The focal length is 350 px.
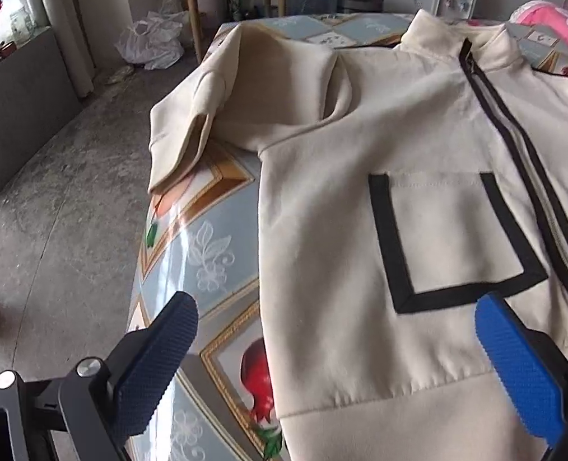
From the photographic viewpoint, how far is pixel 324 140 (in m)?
0.275

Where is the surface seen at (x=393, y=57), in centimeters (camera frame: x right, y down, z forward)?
(13.6, -22.2, 38.3)

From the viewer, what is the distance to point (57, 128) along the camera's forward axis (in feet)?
3.662

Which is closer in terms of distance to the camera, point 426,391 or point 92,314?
point 426,391

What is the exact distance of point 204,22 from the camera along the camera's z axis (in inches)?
59.13

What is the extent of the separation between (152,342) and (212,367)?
127 mm

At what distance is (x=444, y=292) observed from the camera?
20.2 cm

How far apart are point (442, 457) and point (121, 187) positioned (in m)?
1.008

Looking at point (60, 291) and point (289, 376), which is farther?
point (60, 291)

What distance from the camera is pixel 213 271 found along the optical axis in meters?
0.238

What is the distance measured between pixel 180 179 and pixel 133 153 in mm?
847

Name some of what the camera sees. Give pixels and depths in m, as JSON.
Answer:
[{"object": "patterned table", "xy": [198, 251], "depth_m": 0.248}]

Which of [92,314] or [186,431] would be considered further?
[92,314]

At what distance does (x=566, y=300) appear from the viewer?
0.181 m

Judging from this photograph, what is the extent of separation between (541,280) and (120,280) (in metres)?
0.822

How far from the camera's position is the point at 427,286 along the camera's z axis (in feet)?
0.675

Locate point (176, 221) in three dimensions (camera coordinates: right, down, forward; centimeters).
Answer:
(-8.8, -0.6, 27.3)

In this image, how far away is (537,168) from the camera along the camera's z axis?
260mm
